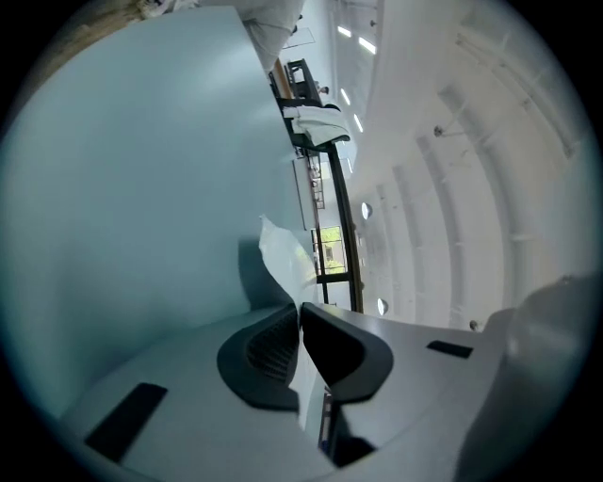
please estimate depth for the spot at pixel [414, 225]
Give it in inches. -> 146.1 inches
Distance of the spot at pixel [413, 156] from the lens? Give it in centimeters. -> 308.5 centimeters
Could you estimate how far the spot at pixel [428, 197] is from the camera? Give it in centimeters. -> 293.4 centimeters
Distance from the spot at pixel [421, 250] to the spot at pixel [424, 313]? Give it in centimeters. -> 195.5 centimeters
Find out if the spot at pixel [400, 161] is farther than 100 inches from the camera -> yes
